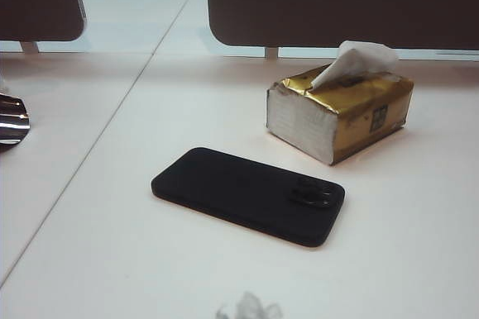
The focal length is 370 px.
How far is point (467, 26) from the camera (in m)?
0.614
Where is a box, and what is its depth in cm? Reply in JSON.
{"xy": [332, 121], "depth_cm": 35.1}
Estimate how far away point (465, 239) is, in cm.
29.9
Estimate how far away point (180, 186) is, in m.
0.329
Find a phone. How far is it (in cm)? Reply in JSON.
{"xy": [285, 204], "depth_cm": 31.2}
